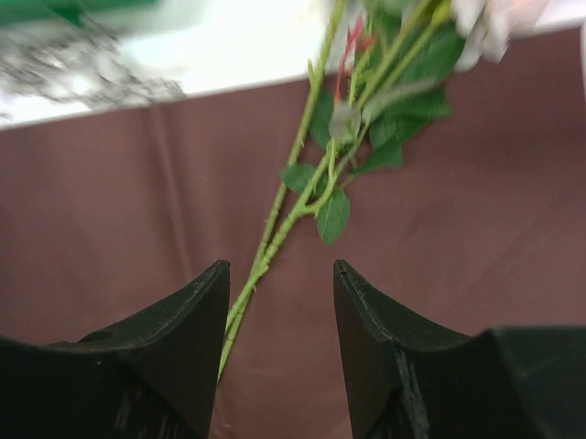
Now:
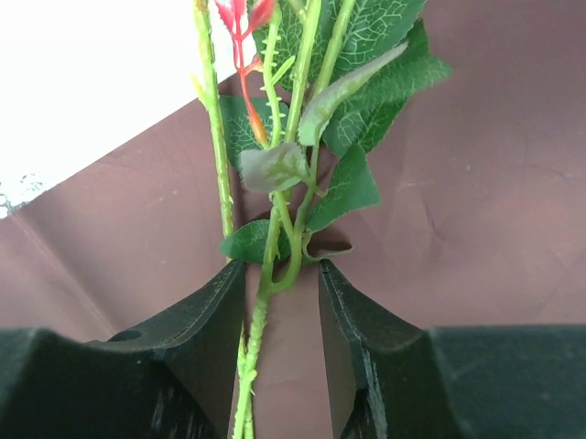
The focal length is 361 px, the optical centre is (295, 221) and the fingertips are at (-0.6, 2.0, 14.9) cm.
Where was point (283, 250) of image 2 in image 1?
[318, 190]
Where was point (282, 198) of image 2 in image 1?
[335, 148]
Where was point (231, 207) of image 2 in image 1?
[299, 148]
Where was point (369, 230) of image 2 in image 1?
[377, 199]
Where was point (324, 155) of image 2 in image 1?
[364, 146]
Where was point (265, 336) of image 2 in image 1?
[283, 247]
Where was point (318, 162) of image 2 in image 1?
[363, 141]
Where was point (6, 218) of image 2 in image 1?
[146, 108]
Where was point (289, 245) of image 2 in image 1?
[325, 186]
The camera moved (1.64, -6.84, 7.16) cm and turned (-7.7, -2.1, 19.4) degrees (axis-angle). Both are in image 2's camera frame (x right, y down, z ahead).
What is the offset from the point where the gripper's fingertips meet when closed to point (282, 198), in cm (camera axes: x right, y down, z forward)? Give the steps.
Match in image 1: (335, 148)
Lens distortion: small
Without the rotation = (335, 148) rotated by (7.7, 2.1, -19.4) degrees = (314, 84)
Shift in y = 84 - 198 = -114 px
Pixels from centre = 84 - 221 = -137 px
Depth = (focal length · move down - pixels from centre · move ahead) / shift = (361 · (-6.84) - (-137) · 7.16) / (-114) = (-2469.24 - (-980.92)) / (-114) = -1488.32 / (-114) = 13.1 cm
Right of the camera = (x - centre x) · depth / focal length = (282 - 295) · 13.1 / 361 = -0.5 cm
Down from the camera = (y - centre y) · depth / focal length = (198 - 221) · 13.1 / 361 = -0.8 cm
Offset = (right, down, depth) - fingertips = (-0.5, -0.8, 13.1) - (-0.6, 2.0, 14.9) = (0.1, -2.8, -1.8) cm
Would closing now pinch that exact spot? no
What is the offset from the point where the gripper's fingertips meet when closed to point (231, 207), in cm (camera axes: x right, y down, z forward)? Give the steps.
Match in image 1: (299, 148)
Lens distortion: small
Without the rotation = (299, 148) rotated by (7.7, 2.1, -19.4) degrees = (279, 97)
Shift in y = 97 - 207 = -110 px
Pixels from centre = 97 - 221 = -124 px
Depth = (focal length · move down - pixels from centre · move ahead) / shift = (361 · (-6.84) - (-124) · 7.16) / (-110) = (-2469.24 - (-887.84)) / (-110) = -1581.4 / (-110) = 14.4 cm
Right of the camera = (x - centre x) · depth / focal length = (231 - 295) · 14.4 / 361 = -2.6 cm
Down from the camera = (y - centre y) · depth / focal length = (207 - 221) · 14.4 / 361 = -0.6 cm
Offset = (right, down, depth) - fingertips = (-2.6, -0.6, 14.4) - (-0.6, 2.0, 14.9) = (-2.0, -2.6, -0.5) cm
Would closing now pinch that exact spot? no
